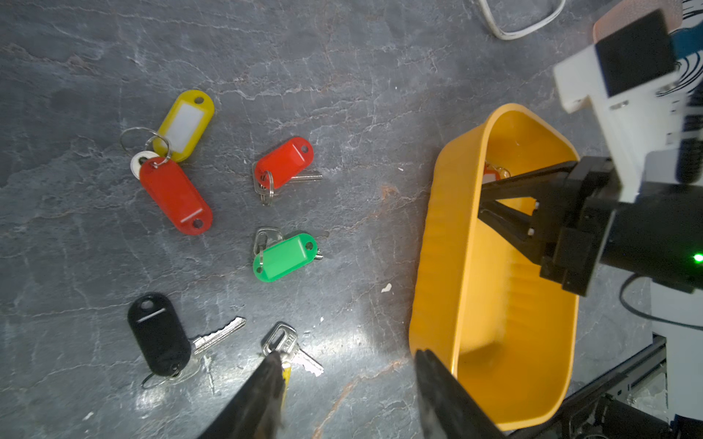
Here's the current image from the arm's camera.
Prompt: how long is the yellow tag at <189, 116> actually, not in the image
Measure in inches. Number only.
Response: 1.6

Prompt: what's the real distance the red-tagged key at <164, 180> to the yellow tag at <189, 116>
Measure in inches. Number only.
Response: 1.6

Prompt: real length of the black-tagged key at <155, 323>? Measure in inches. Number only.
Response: 1.9

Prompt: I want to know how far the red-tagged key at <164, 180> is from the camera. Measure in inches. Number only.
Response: 5.8

